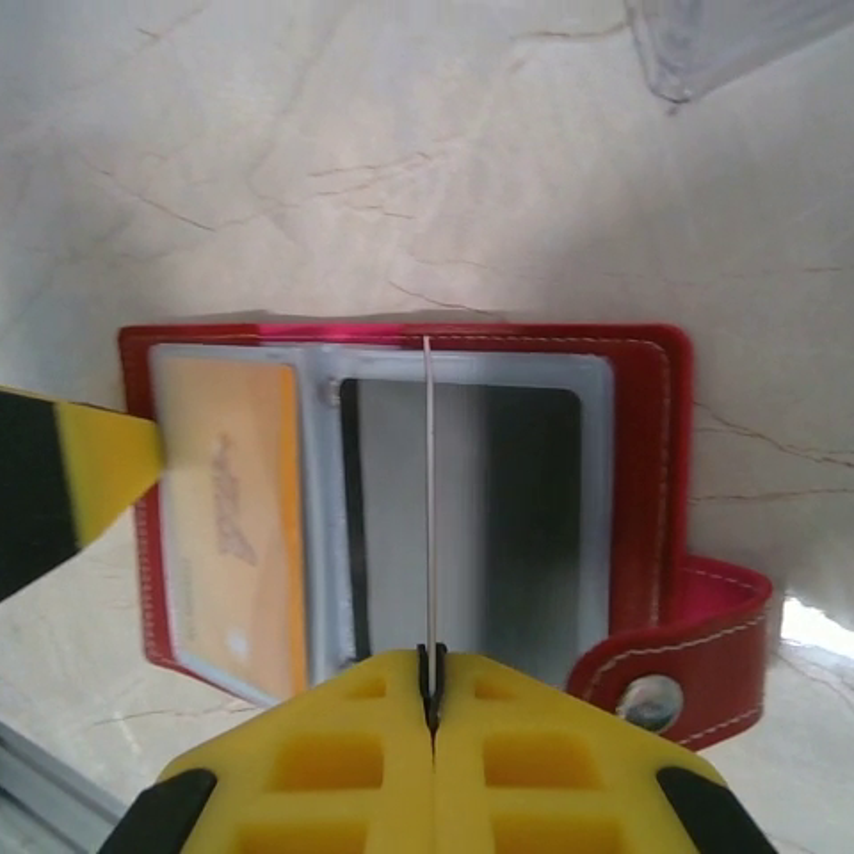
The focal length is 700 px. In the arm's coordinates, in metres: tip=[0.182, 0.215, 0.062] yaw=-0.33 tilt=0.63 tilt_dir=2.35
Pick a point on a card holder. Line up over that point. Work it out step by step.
Card holder: at (705, 596)
Going straight down, the gripper lands at: (567, 575)
Error right in the picture ≈ 0.024 m
Error up in the picture ≈ 0.000 m
Picture right, in the arm's axes = (cos(yaw), sin(yaw)) = (cos(-0.33), sin(-0.33)) = (0.946, -0.324)
Picture up, in the arm's axes = (-sin(yaw), cos(yaw)) = (0.324, 0.946)
Move = error right × picture right + error up × picture up = 0.024 × (0.946, -0.324) + 0.000 × (0.324, 0.946) = (0.023, -0.008) m
Target = tip + move = (0.182, 0.215) + (0.023, -0.008) = (0.205, 0.207) m
Length of the move = √(0.023² + (-0.008)²) = 0.024 m
Lined up to begin with (within 0.02 m)? 0.024 ≥ 0.02, so no
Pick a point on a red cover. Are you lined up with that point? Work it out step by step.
Red cover: at (676, 641)
Going straight down, the gripper lands at: (567, 575)
Error right in the picture ≈ 0.025 m
Error up in the picture ≈ 0.003 m
Picture right, in the arm's axes = (cos(yaw), sin(yaw)) = (cos(-0.33), sin(-0.33)) = (0.946, -0.324)
Picture up, in the arm's axes = (-sin(yaw), cos(yaw)) = (0.324, 0.946)
Move = error right × picture right + error up × picture up = 0.025 × (0.946, -0.324) + 0.003 × (0.324, 0.946) = (0.025, -0.005) m
Target = tip + move = (0.182, 0.215) + (0.025, -0.005) = (0.207, 0.210) m
Length of the move = √(0.025² + (-0.005)²) = 0.025 m
Lined up (within 0.02 m)? 0.025 ≥ 0.02, so no
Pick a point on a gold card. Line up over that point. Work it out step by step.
Gold card: at (226, 413)
Going straight down, the gripper lands at: (567, 575)
Error right in the picture ≈ -0.088 m
Error up in the picture ≈ 0.024 m
Picture right, in the arm's axes = (cos(yaw), sin(yaw)) = (cos(-0.33), sin(-0.33)) = (0.946, -0.324)
Picture up, in the arm's axes = (-sin(yaw), cos(yaw)) = (0.324, 0.946)
Move = error right × picture right + error up × picture up = -0.088 × (0.946, -0.324) + 0.024 × (0.324, 0.946) = (-0.075, 0.051) m
Target = tip + move = (0.182, 0.215) + (-0.075, 0.051) = (0.107, 0.266) m
Length of the move = √((-0.075)² + 0.051²) = 0.091 m
Lined up to begin with (within 0.02 m)? 0.091 ≥ 0.02, so no
